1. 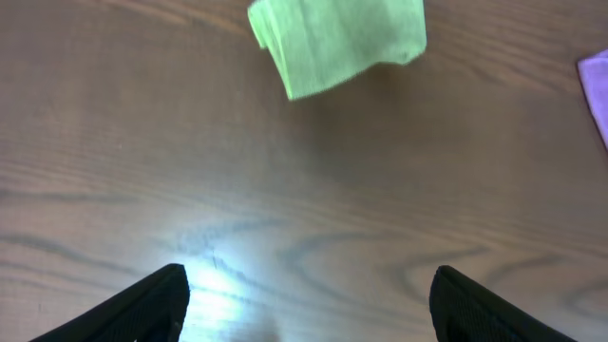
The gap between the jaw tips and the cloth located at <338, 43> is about 26.7 cm.
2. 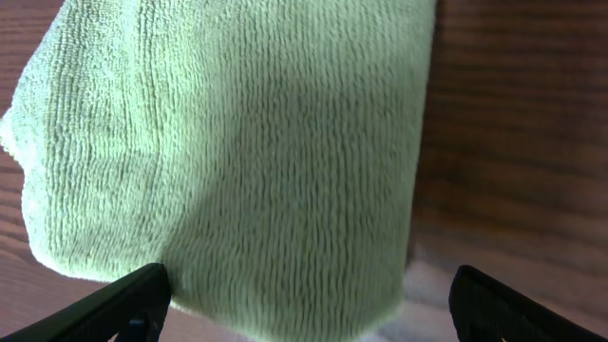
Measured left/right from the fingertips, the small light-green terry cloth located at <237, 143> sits 2.1 cm to the left.
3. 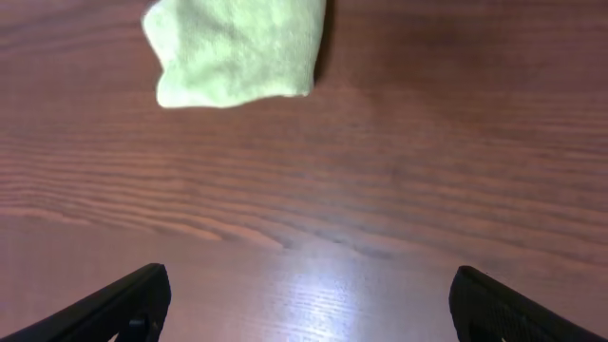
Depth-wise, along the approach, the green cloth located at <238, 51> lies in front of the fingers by 20.6 cm.
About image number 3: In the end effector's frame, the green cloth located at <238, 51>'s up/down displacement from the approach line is 4.9 cm up.
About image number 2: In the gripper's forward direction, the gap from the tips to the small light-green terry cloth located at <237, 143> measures 2.2 cm.
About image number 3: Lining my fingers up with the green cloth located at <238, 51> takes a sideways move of 5.6 cm to the left.
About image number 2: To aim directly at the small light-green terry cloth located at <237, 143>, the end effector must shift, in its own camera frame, up.
